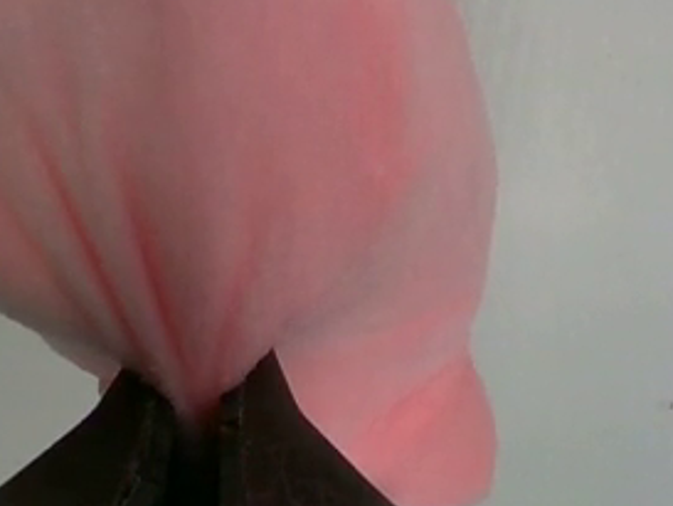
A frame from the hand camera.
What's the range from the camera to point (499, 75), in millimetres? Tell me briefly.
Relative to the camera, point (499, 75) sits at a depth of 269 millimetres.
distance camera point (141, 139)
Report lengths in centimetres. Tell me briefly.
The camera sees point (141, 139) at a depth of 11.5 centimetres.
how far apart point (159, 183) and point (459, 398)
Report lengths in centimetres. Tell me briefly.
Point (159, 183) and point (459, 398) are 7.9 centimetres apart.
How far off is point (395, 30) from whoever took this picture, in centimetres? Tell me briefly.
Seen from the camera, point (395, 30) lies at a depth of 12.3 centimetres.
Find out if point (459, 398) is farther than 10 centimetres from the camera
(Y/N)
Y
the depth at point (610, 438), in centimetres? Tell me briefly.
Point (610, 438) appears at a camera distance of 33.2 centimetres.
